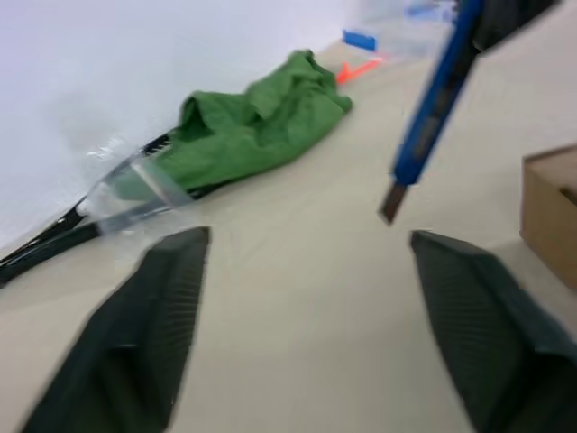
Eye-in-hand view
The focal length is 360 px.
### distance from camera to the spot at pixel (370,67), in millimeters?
It's about 590 millimeters away.

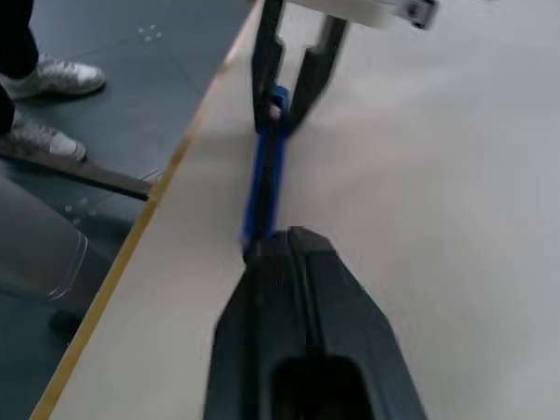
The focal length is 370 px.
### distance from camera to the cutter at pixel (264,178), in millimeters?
It's about 189 millimeters away.

